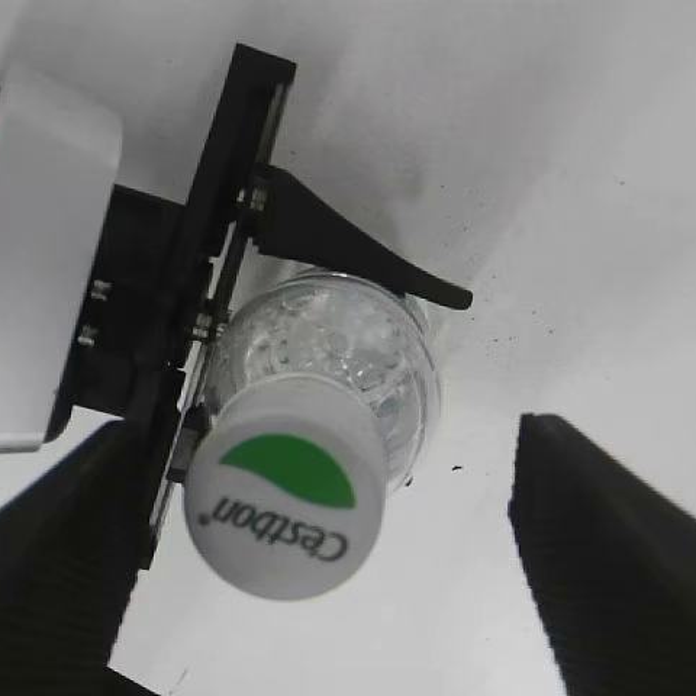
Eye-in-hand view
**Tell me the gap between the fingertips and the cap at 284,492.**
0.6 inches

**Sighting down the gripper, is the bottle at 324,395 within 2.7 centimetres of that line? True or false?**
true

